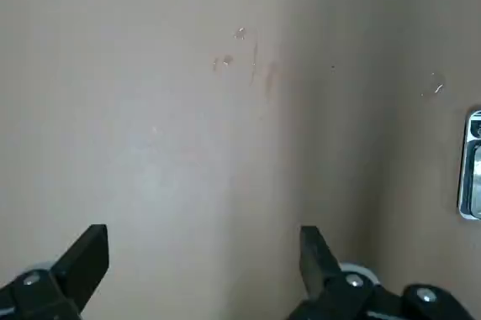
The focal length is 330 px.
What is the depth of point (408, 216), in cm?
62.2
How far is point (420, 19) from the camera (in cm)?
57.7
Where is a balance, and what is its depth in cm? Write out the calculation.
Position in the image: (478, 167)
Opposite edges: (473, 110), (473, 219)
Apparent size = 219 - 110 = 109 px
Real size: about 20.3 cm
Distance from the camera = focal length * real size / apparent size = 330 * 20.3 / 109 = 61.5 cm
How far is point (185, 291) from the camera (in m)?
0.655
